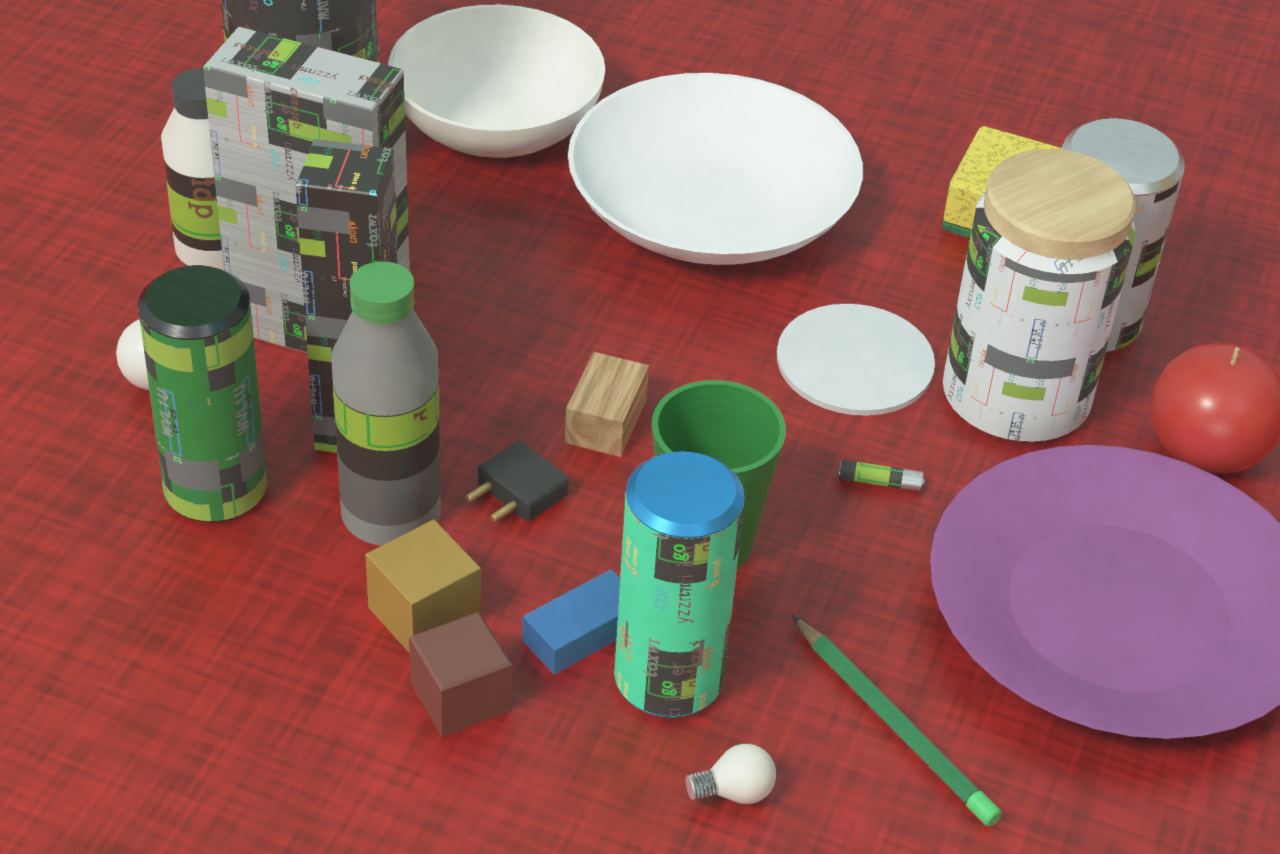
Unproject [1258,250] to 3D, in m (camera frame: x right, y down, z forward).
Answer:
(0.372, -0.106, 1.363)

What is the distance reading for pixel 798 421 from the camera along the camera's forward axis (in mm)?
1237

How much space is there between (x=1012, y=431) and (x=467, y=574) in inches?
12.59

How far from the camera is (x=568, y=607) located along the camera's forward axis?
1107mm

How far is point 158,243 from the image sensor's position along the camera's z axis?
51.93 inches

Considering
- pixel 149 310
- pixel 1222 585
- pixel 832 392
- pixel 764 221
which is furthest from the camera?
pixel 764 221

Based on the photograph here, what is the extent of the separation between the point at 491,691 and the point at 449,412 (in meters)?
0.21

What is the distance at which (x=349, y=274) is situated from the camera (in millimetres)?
1114

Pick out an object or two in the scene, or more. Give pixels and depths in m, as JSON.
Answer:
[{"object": "can", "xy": [204, 392], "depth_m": 1.094}, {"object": "bowl", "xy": [498, 78], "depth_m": 1.441}]

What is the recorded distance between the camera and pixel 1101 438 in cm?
123.9

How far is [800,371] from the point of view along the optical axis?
1.26 meters

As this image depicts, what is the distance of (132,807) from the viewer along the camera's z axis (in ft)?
3.39

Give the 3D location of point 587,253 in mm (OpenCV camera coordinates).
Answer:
(-31, -102, 1331)

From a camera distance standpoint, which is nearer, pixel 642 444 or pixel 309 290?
pixel 309 290

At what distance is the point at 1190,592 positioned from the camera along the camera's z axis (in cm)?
115.5

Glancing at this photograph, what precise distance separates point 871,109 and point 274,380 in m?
0.44

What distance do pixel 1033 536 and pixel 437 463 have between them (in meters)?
0.31

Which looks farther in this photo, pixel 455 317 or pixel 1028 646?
pixel 455 317
